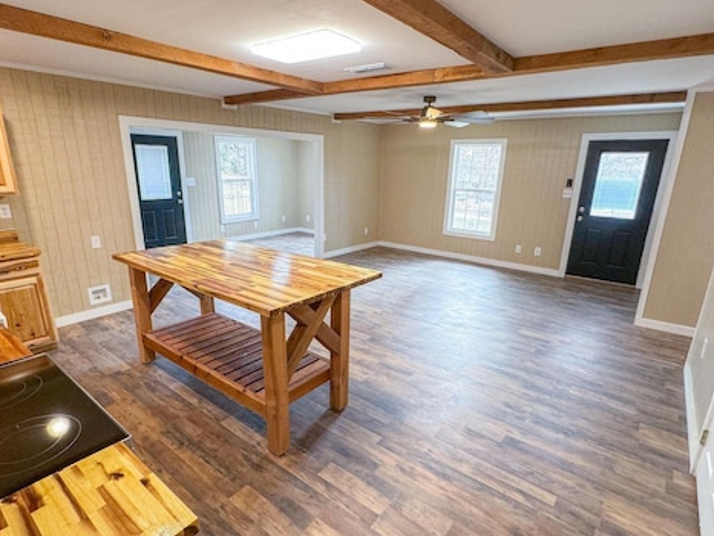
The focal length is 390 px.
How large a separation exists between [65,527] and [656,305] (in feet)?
16.0

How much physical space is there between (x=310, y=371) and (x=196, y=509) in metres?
0.96

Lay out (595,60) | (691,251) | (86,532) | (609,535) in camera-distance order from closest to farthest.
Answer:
(86,532), (609,535), (595,60), (691,251)

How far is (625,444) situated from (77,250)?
4.75m

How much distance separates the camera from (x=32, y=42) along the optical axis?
8.53ft

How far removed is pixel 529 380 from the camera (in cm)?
302

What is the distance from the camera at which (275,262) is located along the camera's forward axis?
2.74m

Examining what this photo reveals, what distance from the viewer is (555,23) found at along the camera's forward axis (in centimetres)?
225

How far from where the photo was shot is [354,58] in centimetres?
296

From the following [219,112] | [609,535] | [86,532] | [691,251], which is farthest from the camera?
[219,112]

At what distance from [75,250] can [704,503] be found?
4.95 m

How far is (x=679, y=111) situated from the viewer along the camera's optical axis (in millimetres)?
4810

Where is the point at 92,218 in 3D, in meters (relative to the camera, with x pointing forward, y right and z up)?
(3.84, -2.63, 0.49)

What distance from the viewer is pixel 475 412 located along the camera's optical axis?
2609mm

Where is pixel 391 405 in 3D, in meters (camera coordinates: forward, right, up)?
(2.66, 0.23, -0.95)

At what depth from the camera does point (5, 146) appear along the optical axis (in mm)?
2986

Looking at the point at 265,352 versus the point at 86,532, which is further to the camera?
the point at 265,352

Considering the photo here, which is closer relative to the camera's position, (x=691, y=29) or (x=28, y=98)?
(x=691, y=29)

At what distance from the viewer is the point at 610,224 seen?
17.8 ft

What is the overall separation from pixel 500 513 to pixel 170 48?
347 cm

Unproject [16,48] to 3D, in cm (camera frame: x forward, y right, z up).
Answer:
(276, -241, 155)

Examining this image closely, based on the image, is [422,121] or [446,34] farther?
[422,121]

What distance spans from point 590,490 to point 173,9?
3326 millimetres
